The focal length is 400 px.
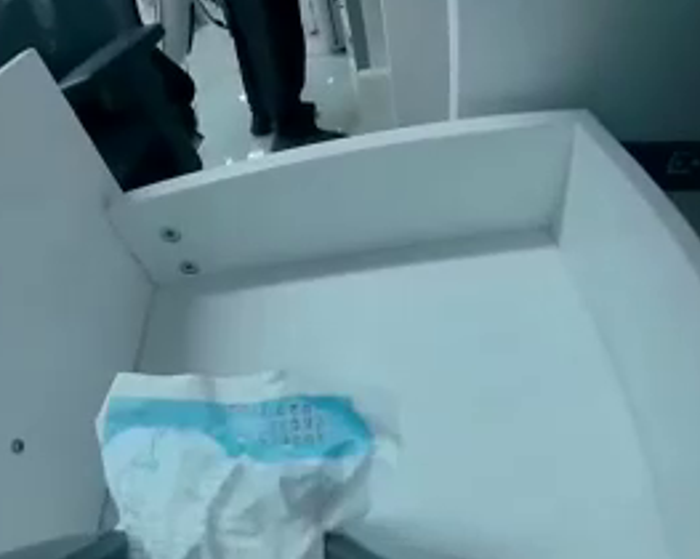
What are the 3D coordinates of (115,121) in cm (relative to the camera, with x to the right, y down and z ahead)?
(-36.6, -27.7, 57.0)

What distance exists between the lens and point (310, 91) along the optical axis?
186.3 centimetres

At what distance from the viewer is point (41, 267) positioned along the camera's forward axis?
15.6cm

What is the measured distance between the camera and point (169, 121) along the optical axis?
0.594 m

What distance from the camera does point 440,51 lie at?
30.17 inches

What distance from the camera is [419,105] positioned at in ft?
2.784

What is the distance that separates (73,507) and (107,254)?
15.0cm

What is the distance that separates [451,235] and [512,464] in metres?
0.143

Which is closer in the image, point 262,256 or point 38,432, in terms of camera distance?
point 38,432

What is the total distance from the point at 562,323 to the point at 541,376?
0.039m

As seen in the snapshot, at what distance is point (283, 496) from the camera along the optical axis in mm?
82

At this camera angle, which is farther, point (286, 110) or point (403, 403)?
point (286, 110)

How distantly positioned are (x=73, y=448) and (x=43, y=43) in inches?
35.94

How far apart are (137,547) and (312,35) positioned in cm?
274.7

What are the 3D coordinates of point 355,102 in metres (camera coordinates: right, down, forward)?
(0.047, -0.763, 1.738)

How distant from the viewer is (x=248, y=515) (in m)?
0.078

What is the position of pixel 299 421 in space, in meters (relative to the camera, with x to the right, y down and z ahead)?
(-0.011, 0.035, 0.095)

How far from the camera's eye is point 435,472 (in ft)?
0.619

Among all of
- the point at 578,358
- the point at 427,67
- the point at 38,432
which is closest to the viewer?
the point at 38,432

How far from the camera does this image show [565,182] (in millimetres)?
250

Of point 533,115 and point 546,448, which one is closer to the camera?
point 546,448

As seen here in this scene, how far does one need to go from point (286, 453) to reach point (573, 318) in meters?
0.212

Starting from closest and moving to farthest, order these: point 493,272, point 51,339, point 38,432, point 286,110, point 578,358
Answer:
point 38,432
point 51,339
point 578,358
point 493,272
point 286,110
